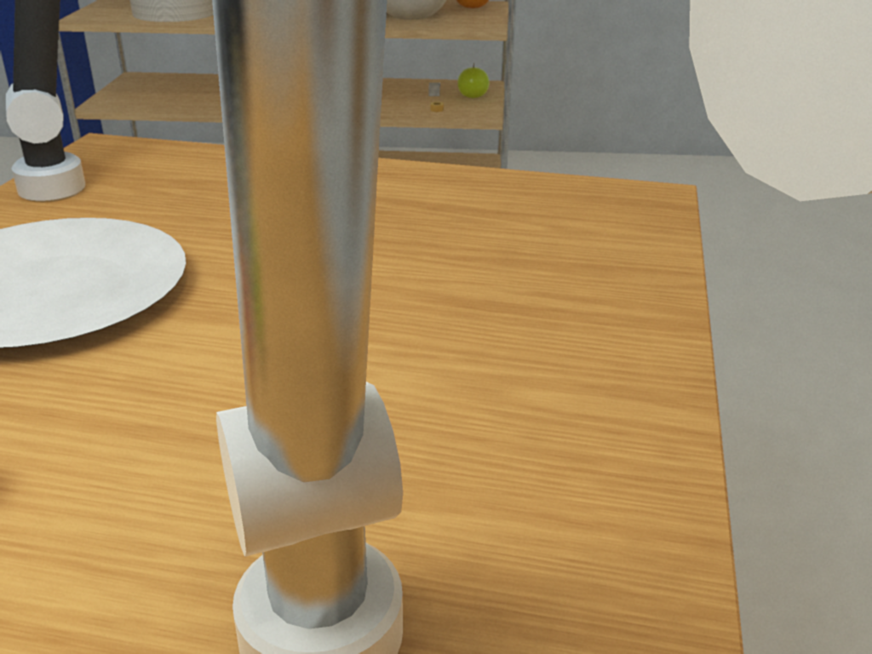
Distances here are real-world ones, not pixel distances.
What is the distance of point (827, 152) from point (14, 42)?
0.913 m

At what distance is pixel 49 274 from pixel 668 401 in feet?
1.783

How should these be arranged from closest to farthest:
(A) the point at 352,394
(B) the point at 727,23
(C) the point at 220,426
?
(B) the point at 727,23
(A) the point at 352,394
(C) the point at 220,426

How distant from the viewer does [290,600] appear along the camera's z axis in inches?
16.24

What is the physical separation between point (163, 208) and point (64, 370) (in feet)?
0.997

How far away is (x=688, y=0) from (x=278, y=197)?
9.623 ft

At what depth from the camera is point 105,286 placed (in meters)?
0.771

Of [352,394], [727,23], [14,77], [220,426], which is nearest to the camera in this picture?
[727,23]

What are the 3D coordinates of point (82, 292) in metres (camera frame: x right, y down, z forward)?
(-0.305, -0.030, 0.761)

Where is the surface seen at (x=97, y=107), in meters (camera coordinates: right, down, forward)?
(-0.694, -0.449, 1.812)

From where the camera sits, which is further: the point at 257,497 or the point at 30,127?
the point at 30,127

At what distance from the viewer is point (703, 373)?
67.1 centimetres

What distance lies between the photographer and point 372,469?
0.376 metres

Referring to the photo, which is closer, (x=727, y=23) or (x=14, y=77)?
(x=727, y=23)

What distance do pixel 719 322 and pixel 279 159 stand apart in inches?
79.65

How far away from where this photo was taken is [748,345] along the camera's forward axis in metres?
2.057

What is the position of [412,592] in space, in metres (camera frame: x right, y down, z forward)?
(-0.013, 0.145, 0.484)

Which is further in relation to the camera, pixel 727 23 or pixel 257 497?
pixel 257 497

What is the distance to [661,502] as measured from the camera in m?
0.547

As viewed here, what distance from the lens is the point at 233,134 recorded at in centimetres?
26.3

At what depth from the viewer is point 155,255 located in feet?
2.636

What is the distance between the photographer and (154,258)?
0.799m

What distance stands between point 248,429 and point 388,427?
0.059 m
